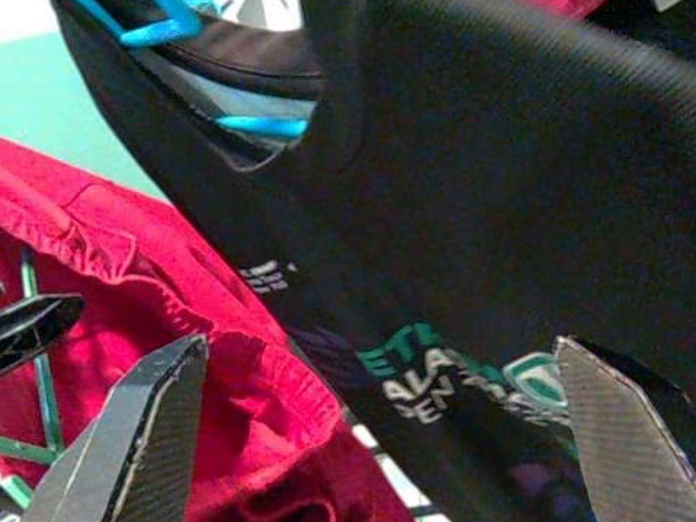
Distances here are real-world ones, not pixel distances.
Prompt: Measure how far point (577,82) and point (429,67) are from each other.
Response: 1.4 inches

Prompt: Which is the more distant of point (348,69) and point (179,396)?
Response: point (348,69)

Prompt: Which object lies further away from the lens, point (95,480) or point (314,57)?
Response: point (314,57)

